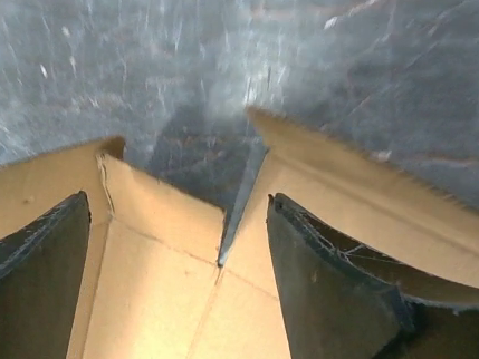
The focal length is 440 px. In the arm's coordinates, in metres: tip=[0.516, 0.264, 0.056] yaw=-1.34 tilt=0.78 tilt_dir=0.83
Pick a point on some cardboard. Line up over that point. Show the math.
Cardboard: pixel (178, 340)
Going straight down, the gripper lands at: (224, 172)
Gap right in the image ≈ -0.026 m
Gap up in the image ≈ -0.098 m
Image right, in the arm's axes = (cos(yaw), sin(yaw)) = (cos(-1.34), sin(-1.34)) = (0.229, -0.973)
Image up, in the arm's axes = (-sin(yaw), cos(yaw)) = (0.973, 0.229)
Move = gap right × image right + gap up × image up = -0.026 × (0.229, -0.973) + (-0.098) × (0.973, 0.229) = (-0.101, 0.003) m
New position = tip + move = (0.516, 0.264) + (-0.101, 0.003) = (0.415, 0.267) m
Distance to move = √((-0.101)² + 0.003²) = 0.101 m
Lined up already (within 0.02 m)? 0.101 ≥ 0.02, so no
